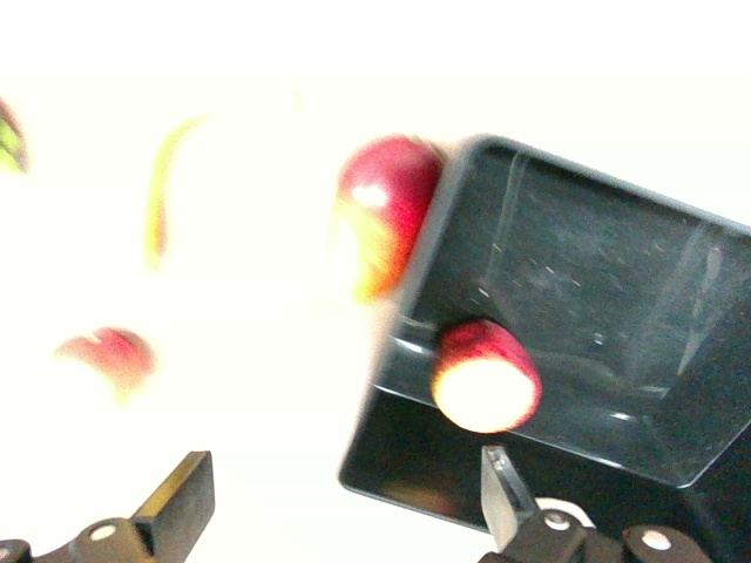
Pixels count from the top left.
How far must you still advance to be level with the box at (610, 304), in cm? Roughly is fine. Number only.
17
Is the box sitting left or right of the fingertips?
right
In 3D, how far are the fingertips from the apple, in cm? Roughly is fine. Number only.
15
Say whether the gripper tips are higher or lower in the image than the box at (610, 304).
lower
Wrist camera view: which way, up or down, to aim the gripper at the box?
up
